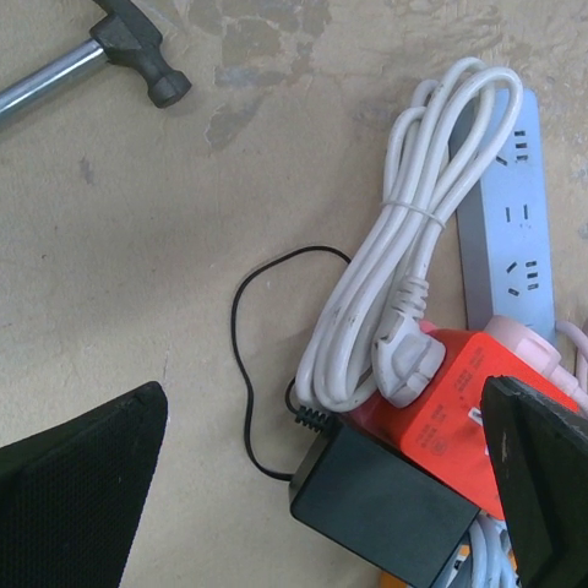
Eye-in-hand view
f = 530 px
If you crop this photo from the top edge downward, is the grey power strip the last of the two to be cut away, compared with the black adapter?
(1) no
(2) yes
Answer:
(1)
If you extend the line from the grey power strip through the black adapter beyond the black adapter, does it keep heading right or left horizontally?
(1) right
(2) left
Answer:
(2)
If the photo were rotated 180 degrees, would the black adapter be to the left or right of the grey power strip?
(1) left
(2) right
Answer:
(2)
